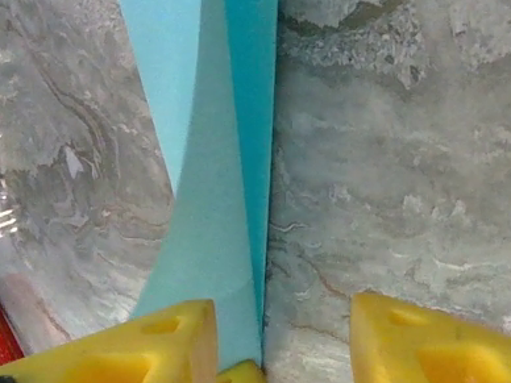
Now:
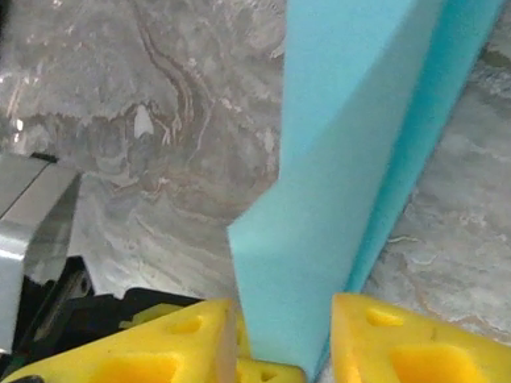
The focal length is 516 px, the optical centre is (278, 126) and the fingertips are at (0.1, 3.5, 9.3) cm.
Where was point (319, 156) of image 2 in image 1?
[194, 161]
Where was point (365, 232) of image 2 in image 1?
[249, 225]
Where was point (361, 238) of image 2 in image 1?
[249, 232]
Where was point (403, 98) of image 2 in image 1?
[228, 86]
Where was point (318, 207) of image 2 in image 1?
[211, 211]
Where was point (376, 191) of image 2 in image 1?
[242, 185]
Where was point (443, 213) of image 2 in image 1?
[315, 194]
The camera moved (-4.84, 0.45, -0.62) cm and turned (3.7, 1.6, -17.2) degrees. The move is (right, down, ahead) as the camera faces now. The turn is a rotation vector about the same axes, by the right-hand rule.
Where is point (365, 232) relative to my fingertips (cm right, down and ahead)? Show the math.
In image 1: (249, 225)
Lens distortion: small
Without the rotation = (249, 225) rotated by (-3.7, -1.6, 17.2) degrees = (201, 244)
Parallax in x = 201 - 365 = -164 px
Pixels from centre = 201 - 278 = -77 px
Depth = (focal length * move right - pixels from centre * move ahead) / parallax = (516 * (-4.84) - (-77) * (-0.62)) / (-164) = (-2497.44 - 47.74) / (-164) = -2545.18 / (-164) = 15.5 cm
Right of the camera = (x - centre x) * depth / focal length = (365 - 278) * 15.5 / 516 = 2.6 cm
Down from the camera = (y - centre y) * depth / focal length = (232 - 126) * 15.5 / 516 = 3.2 cm
Offset = (right, down, depth) - fingertips = (2.6, 3.2, 15.5) - (0.1, 3.5, 9.3) = (2.5, -0.3, 6.2) cm
If I closed now, would that point be between the fingertips? no
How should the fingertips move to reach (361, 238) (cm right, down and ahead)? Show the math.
In image 1: (249, 232)
Lens distortion: small
Without the rotation = (249, 232) rotated by (-3.7, -1.6, 17.2) degrees = (199, 251)
Parallax in x = 199 - 361 = -162 px
Pixels from centre = 199 - 278 = -79 px
Depth = (focal length * move right - pixels from centre * move ahead) / parallax = (516 * (-4.84) - (-79) * (-0.62)) / (-162) = (-2497.44 - 48.98) / (-162) = -2546.42 / (-162) = 15.7 cm
Right of the camera = (x - centre x) * depth / focal length = (361 - 278) * 15.7 / 516 = 2.5 cm
Down from the camera = (y - centre y) * depth / focal length = (238 - 126) * 15.7 / 516 = 3.4 cm
Offset = (right, down, depth) - fingertips = (2.5, 3.4, 15.7) - (0.1, 3.5, 9.3) = (2.4, -0.1, 6.4) cm
If I closed now, would that point be between the fingertips? no
